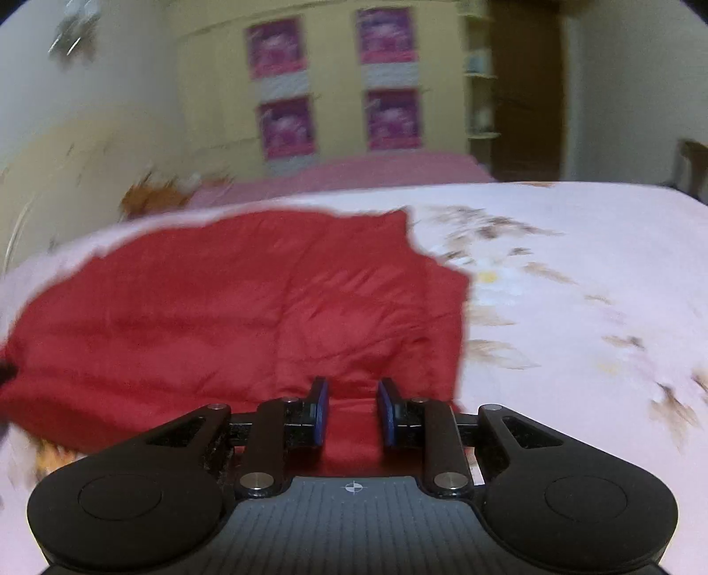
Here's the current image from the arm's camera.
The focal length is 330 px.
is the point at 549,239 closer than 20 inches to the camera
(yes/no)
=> Yes.
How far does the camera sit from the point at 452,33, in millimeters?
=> That's 1630 millimeters.
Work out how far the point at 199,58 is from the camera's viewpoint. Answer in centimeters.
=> Approximately 169 centimeters.
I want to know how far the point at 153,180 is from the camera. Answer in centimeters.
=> 156 centimeters from the camera.
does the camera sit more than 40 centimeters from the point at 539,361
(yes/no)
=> No.
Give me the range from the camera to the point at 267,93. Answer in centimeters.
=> Its depth is about 193 centimeters.
